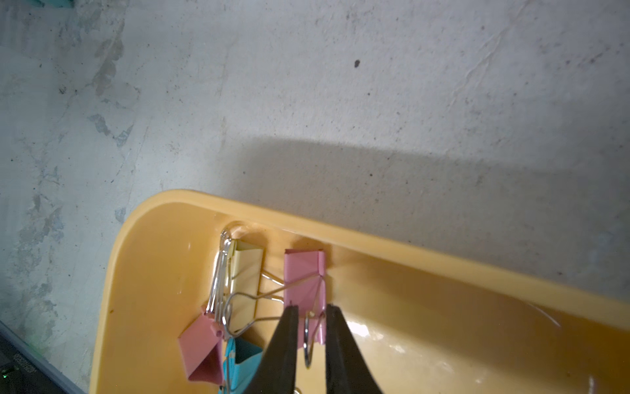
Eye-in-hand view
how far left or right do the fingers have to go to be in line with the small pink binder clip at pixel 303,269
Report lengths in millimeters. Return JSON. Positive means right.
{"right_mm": -6}
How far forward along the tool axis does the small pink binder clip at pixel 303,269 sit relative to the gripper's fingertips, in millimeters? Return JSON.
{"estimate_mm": 37}
